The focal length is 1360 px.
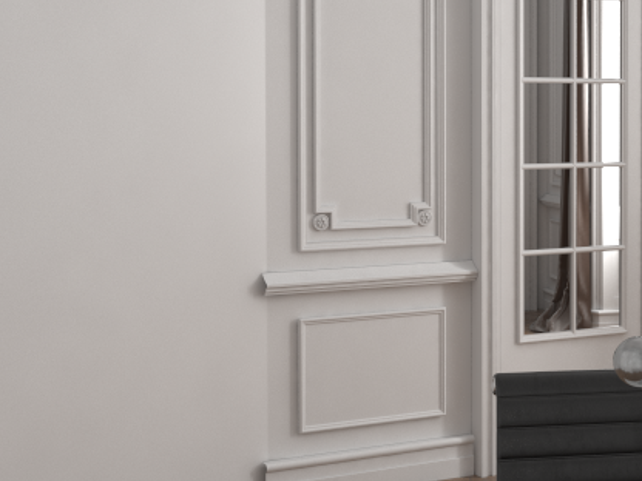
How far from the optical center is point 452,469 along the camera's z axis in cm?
518

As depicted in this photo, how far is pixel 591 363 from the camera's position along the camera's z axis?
17.6ft

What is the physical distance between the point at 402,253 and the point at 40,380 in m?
1.41

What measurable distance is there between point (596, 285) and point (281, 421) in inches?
54.3

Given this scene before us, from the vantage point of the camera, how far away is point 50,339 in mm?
4342

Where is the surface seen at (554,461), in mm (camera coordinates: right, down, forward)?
(395, 374, 2304)

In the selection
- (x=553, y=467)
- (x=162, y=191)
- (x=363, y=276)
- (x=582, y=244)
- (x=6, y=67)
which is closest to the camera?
(x=553, y=467)

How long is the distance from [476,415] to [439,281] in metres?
0.54

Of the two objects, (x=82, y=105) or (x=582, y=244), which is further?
(x=582, y=244)

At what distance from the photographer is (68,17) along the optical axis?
4.30 m

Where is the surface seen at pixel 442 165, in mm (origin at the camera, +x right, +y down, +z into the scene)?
(453, -279, 5081)

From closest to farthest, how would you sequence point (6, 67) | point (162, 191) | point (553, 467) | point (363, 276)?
1. point (553, 467)
2. point (6, 67)
3. point (162, 191)
4. point (363, 276)

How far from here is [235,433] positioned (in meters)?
4.81

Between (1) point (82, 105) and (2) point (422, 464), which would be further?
(2) point (422, 464)

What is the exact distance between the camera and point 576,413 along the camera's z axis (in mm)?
2324

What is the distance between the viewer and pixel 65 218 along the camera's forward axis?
4.34 meters

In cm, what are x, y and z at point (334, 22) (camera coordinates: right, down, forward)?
(5, -78, 487)

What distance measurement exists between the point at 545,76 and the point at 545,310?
35.9 inches

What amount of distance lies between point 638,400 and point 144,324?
2.48 m

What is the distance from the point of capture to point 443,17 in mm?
5029

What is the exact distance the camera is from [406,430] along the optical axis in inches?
202

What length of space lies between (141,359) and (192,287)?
294mm
